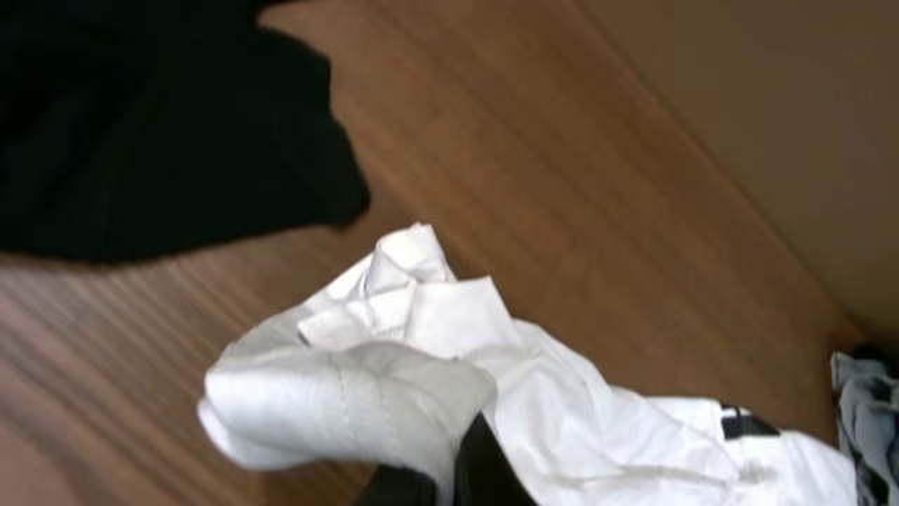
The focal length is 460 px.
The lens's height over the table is 29 cm.
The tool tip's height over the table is 20 cm.
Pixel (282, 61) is 2 cm above the table.
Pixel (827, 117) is 12 cm above the table.
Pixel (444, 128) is 0 cm above the table.
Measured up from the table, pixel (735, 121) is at 5 cm.
